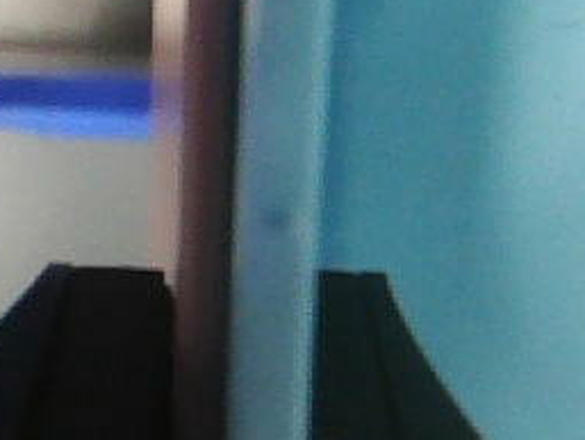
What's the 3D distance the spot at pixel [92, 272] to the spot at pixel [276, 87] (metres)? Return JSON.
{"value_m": 0.041}
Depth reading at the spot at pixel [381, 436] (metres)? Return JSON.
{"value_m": 0.088}
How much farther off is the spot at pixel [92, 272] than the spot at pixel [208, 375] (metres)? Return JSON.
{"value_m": 0.027}
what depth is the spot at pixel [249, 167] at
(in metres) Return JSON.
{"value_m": 0.082}
